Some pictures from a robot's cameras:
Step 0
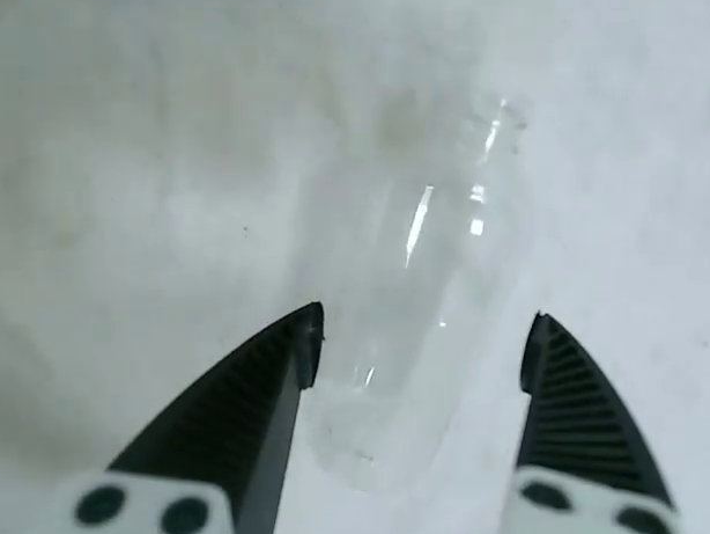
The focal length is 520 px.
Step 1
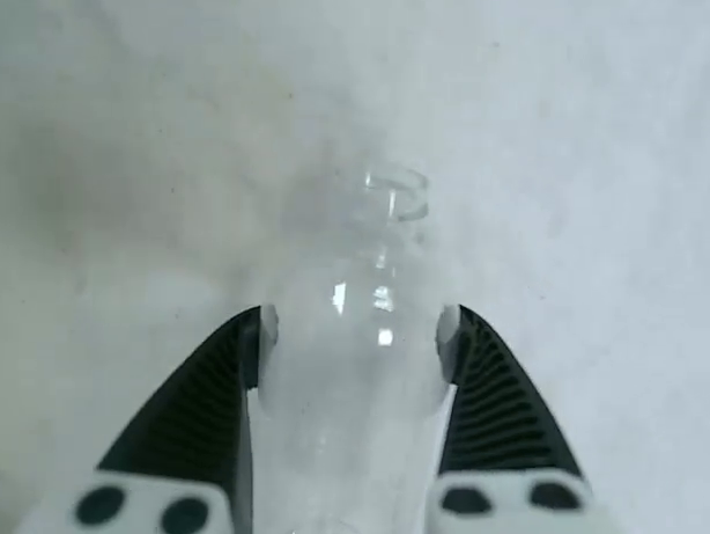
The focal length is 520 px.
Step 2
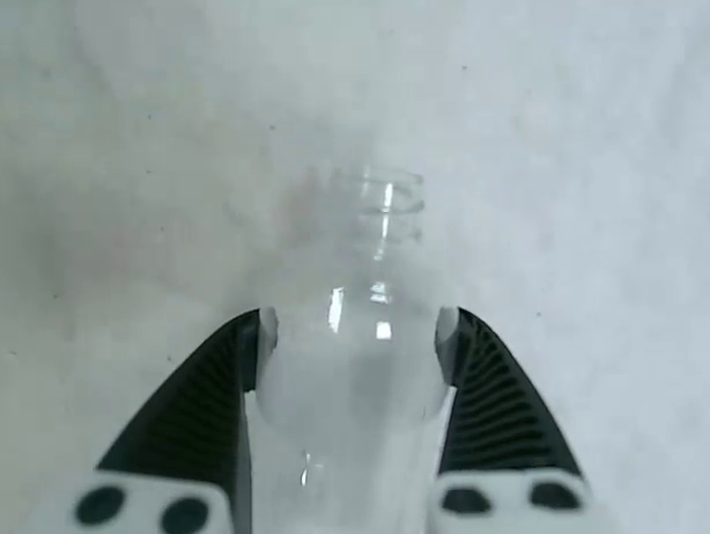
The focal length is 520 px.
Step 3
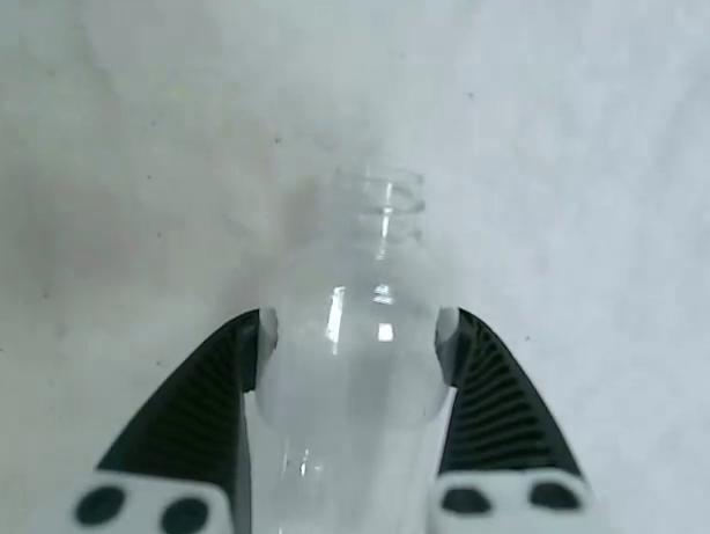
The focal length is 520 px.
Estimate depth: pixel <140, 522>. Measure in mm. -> approximately 70 mm
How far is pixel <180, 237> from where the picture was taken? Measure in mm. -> approximately 137 mm
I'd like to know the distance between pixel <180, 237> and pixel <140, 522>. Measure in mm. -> approximately 81 mm
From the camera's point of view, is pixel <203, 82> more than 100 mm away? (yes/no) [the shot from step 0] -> yes
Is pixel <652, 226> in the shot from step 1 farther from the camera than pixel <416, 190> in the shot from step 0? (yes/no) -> no
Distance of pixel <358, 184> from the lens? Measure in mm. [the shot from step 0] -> approximately 156 mm
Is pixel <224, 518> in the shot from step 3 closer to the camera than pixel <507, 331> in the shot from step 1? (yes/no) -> yes
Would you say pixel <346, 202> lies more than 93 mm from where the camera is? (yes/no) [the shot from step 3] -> yes
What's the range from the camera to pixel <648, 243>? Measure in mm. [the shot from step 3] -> approximately 132 mm
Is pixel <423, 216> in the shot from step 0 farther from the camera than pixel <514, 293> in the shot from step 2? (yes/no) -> yes
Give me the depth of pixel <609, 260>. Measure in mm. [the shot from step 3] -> approximately 134 mm
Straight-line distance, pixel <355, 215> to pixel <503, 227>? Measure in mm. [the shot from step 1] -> approximately 37 mm
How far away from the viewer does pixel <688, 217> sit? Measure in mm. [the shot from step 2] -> approximately 127 mm
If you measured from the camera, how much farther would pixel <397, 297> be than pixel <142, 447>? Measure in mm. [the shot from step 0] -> approximately 85 mm
